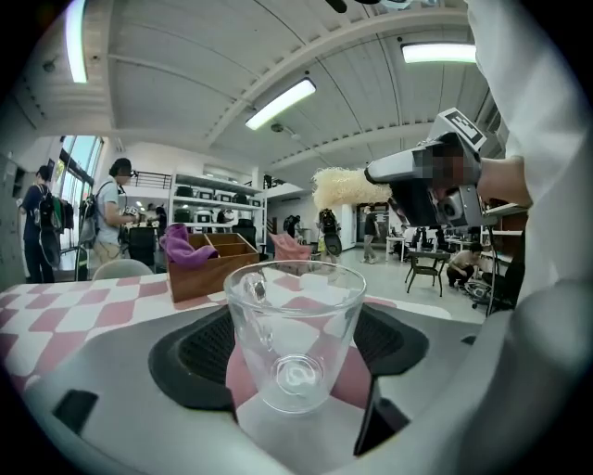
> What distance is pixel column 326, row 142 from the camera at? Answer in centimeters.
Close to 271.1 cm.
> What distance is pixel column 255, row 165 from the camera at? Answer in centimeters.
Close to 342.5 cm.
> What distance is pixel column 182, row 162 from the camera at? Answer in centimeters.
Close to 512.8 cm.
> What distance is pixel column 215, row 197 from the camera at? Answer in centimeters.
Close to 240.1 cm.
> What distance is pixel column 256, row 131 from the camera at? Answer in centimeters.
Close to 233.0 cm.
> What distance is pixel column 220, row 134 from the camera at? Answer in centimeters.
Close to 230.0 cm.
